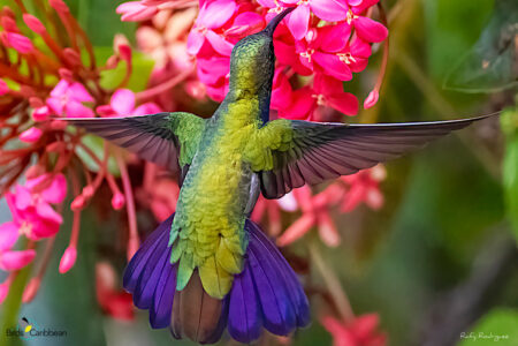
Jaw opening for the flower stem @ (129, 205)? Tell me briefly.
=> The flower stem @ (129, 205) measures 0.1 inches across.
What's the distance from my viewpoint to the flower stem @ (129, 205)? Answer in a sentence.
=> The camera is separated from the flower stem @ (129, 205) by 10.5 inches.
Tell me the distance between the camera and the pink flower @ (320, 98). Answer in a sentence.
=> Measured from the camera, the pink flower @ (320, 98) is 9.0 inches away.
